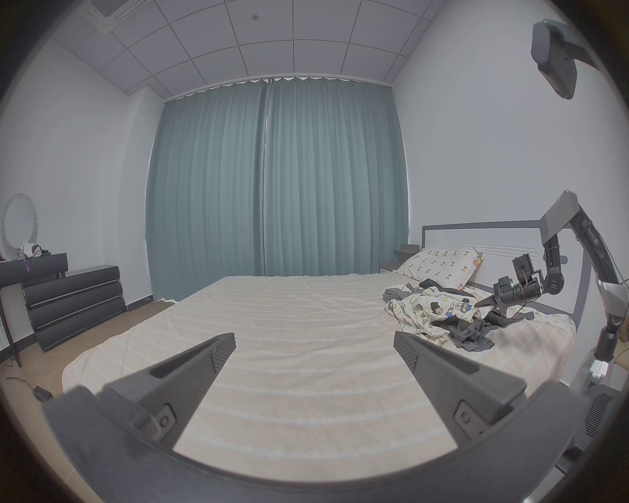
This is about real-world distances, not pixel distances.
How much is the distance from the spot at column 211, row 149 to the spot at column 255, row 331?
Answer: About 207 cm apart.
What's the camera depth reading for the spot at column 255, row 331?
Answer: 60 cm or so.
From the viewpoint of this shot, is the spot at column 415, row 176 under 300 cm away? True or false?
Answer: True
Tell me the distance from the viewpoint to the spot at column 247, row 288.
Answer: Roughly 115 cm.
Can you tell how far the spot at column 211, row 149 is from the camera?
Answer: It's 163 cm away.
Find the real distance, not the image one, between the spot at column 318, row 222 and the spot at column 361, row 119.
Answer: They're about 143 cm apart.
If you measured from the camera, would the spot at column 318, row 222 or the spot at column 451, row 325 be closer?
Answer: The spot at column 451, row 325 sits closer.
